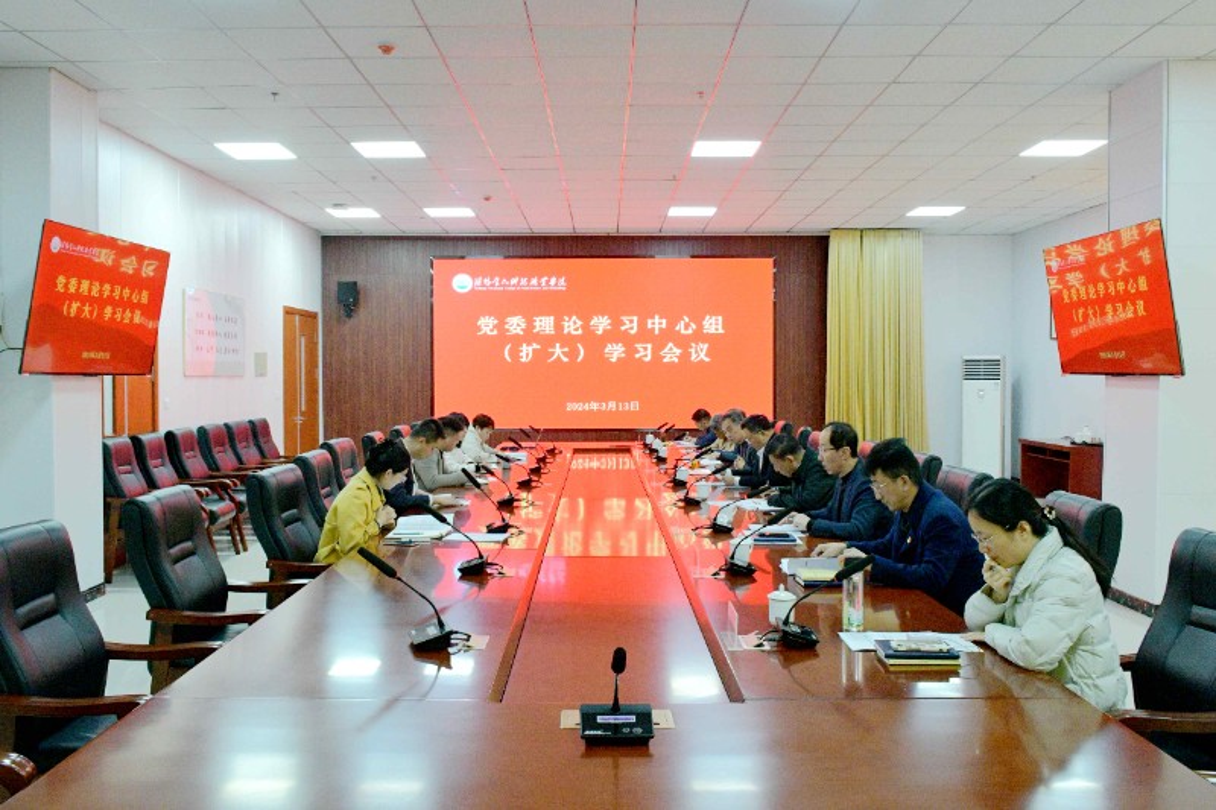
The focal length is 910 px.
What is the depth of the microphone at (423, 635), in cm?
265.0
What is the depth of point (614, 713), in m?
1.89
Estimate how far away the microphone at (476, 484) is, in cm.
467.8
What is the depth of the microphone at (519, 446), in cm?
737.7
